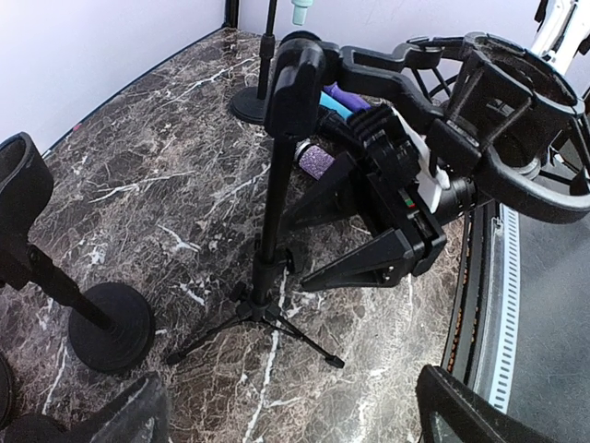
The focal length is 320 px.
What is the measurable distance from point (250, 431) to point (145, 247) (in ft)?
0.84

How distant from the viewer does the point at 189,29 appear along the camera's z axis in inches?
27.28

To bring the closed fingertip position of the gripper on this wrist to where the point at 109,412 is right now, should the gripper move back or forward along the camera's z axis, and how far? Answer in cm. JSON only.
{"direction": "back", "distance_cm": 2.8}

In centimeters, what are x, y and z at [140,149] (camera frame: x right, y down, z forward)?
(-24.1, -12.1, 47.3)

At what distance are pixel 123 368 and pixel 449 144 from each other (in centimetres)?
35.2

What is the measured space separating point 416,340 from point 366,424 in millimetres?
122

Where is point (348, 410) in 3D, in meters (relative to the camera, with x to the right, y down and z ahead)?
(0.067, 0.205, 0.302)

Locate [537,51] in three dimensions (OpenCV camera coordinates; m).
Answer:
(0.260, -0.178, 0.222)

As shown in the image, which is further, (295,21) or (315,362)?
(295,21)

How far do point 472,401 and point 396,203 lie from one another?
157 millimetres

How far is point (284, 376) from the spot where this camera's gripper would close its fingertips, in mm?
251

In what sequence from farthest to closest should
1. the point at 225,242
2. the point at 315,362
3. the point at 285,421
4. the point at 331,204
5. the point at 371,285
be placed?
the point at 225,242
the point at 315,362
the point at 285,421
the point at 331,204
the point at 371,285

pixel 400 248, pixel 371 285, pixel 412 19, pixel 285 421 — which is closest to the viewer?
pixel 400 248

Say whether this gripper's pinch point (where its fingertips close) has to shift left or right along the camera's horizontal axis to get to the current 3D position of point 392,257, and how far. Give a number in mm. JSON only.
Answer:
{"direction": "right", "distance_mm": 64}

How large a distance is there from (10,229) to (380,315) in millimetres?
379

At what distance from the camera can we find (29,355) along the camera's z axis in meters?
0.27

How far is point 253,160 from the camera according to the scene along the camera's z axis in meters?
0.49

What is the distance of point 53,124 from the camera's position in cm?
45.9

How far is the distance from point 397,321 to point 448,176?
8.65 inches

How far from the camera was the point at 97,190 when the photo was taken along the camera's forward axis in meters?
0.42

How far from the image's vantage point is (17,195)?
0.14 m

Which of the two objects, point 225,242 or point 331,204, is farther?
point 225,242

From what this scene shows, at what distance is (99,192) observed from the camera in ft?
1.36

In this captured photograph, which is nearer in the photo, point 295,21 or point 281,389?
point 281,389

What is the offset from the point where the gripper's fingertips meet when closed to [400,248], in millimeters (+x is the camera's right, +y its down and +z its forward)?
(69, -38, 99)

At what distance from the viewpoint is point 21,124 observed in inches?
15.40

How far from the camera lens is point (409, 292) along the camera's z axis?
0.39 m
